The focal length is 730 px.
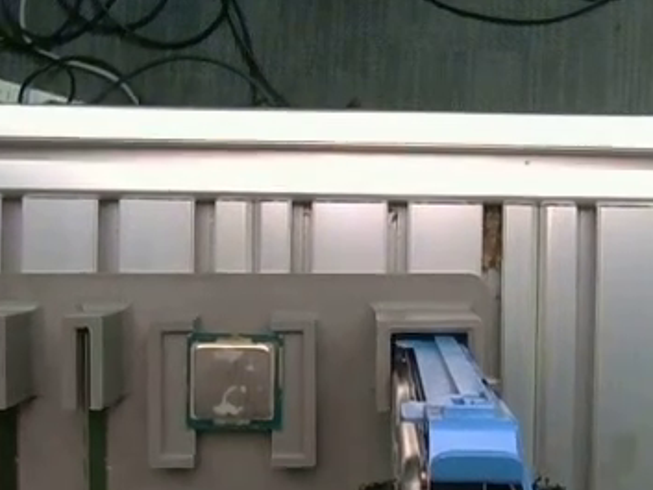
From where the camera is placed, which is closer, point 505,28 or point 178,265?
point 178,265

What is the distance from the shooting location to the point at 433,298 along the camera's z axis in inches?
11.59

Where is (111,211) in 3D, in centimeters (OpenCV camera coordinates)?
(-8.8, -1.4, 31.3)

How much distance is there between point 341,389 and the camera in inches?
11.65

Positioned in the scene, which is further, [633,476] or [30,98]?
[30,98]

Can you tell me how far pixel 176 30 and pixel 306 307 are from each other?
948mm

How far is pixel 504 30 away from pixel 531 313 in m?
0.91

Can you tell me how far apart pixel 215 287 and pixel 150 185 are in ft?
0.17

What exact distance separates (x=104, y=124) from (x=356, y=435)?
16.3 centimetres

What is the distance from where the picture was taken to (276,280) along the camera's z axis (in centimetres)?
29.9

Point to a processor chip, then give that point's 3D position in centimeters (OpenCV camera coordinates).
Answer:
(234, 383), at (-3.5, 5.3, 28.7)

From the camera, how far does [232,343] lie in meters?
0.29

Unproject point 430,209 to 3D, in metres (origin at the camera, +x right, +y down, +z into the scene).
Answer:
(0.043, -0.015, 0.302)

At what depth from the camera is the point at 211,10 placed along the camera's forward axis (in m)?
1.14

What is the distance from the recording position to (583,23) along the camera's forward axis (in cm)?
110.3

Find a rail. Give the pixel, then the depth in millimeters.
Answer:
(406,130), 301 millimeters

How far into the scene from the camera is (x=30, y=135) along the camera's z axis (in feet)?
1.03

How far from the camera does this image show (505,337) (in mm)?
299
